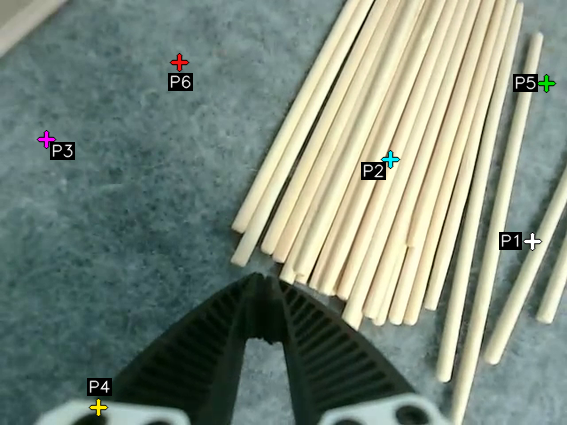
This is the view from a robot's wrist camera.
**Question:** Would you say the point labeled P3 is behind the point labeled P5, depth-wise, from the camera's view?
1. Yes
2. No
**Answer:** 2

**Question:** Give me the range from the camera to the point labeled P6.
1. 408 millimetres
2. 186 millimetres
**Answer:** 2

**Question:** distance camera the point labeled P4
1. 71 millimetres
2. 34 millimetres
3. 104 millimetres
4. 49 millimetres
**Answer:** 1

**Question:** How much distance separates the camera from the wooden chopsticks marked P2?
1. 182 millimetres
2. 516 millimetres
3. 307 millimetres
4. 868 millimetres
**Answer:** 1

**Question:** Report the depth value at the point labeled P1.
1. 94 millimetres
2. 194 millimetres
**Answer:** 2

